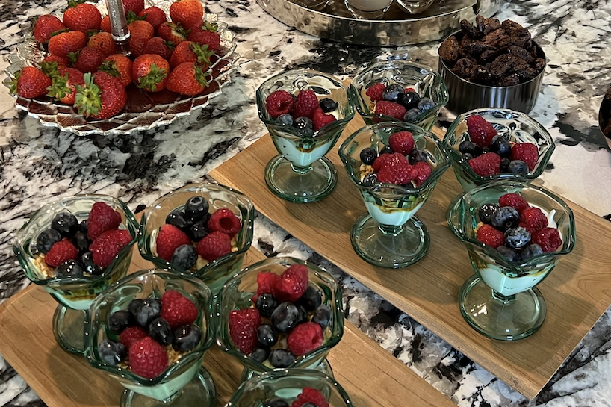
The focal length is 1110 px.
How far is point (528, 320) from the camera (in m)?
0.86
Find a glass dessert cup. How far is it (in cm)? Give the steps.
Location: (70, 286)
Edge pixels: (66, 350), (77, 196)
Size in pixels = sqrt((77 - 66)^2 + (350 - 196)^2) = 154 px
Real size ≈ 11.6 cm
Depth = focal length * real size / size in pixels = 1110 * 11.6 / 154 = 83.6 cm
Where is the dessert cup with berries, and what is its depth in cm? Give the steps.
Location: (75, 255)
Edge pixels: (57, 342), (91, 196)
Size in pixels = sqrt((91 - 57)^2 + (342 - 196)^2) = 150 px
Real size ≈ 11.1 cm
Depth = focal length * real size / size in pixels = 1110 * 11.1 / 150 = 82.1 cm
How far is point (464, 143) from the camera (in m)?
0.92
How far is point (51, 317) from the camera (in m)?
0.86
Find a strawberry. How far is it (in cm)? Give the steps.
Location: (100, 96)
Edge pixels: (75, 104), (124, 89)
Size in pixels = sqrt((124 - 75)^2 + (104 - 89)^2) = 51 px
Real size ≈ 4.5 cm
Depth = focal length * real size / size in pixels = 1110 * 4.5 / 51 = 97.9 cm
